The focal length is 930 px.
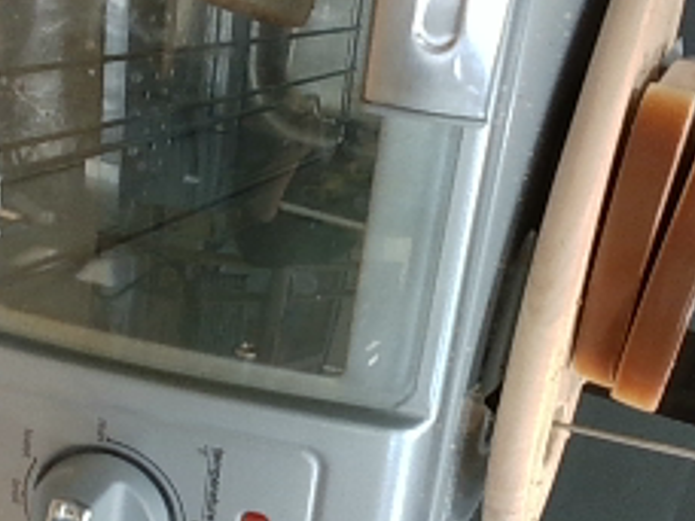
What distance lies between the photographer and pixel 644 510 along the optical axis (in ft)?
1.775

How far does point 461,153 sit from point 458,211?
0.013 metres

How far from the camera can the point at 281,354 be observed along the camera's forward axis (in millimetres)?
227

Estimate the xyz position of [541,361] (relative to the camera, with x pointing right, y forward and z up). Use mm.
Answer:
(48, 229, -25)

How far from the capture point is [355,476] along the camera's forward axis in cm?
22.2

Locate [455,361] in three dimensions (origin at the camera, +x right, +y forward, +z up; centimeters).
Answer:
(2.6, 22.3, -2.4)

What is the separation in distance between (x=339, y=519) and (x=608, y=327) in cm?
8.5

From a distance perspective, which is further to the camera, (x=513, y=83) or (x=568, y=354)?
(x=568, y=354)

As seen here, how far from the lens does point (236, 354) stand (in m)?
0.227

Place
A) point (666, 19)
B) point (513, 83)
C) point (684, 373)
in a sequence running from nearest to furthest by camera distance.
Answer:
1. point (513, 83)
2. point (666, 19)
3. point (684, 373)

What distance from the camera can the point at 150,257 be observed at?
0.892 feet

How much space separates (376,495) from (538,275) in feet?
0.216

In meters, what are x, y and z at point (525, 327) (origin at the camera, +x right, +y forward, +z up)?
(0.044, 0.228, -0.016)

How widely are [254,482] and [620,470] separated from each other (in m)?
0.369

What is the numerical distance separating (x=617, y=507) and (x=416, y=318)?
0.387m

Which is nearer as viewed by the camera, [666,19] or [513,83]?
[513,83]

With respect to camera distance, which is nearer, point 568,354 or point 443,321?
point 443,321

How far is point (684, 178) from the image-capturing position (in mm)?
236

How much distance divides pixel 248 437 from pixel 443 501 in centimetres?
5.9

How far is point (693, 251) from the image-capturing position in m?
0.231

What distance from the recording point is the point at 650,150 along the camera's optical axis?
22.9 cm

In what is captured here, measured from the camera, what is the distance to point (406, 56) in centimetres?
19.3

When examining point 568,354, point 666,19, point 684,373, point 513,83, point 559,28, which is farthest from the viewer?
point 684,373
